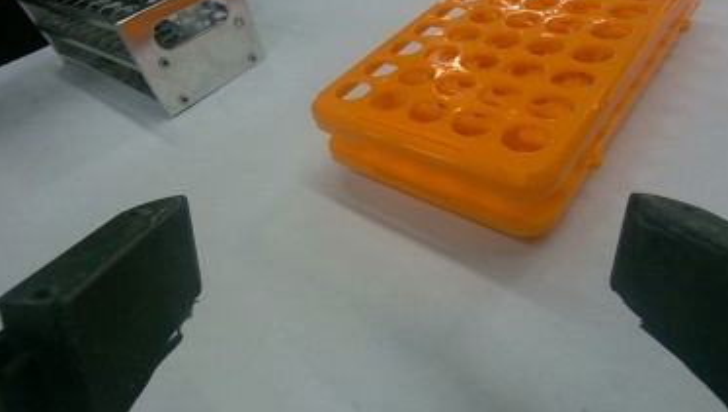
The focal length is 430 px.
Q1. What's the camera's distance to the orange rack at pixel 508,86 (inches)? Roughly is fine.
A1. 7 inches

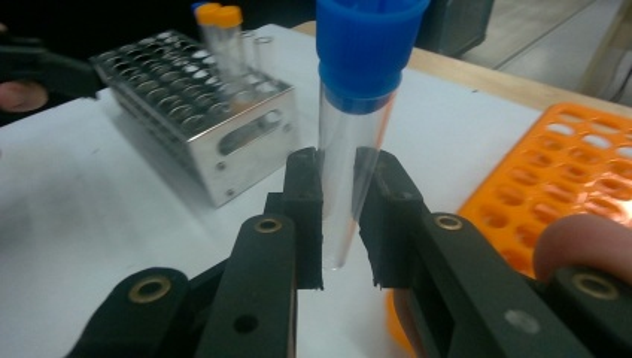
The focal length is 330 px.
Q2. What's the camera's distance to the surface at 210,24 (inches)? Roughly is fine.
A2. 11 inches

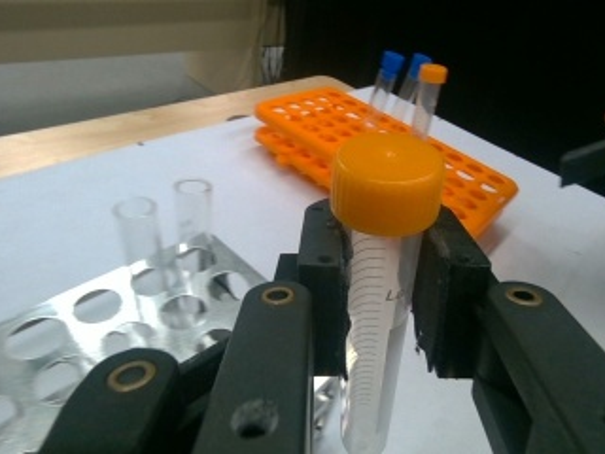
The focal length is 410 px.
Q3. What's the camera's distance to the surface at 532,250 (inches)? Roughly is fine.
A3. 15 inches

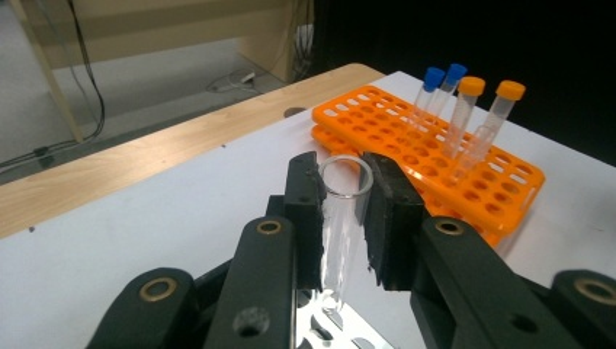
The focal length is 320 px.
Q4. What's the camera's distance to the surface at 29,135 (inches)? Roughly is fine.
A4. 55 inches

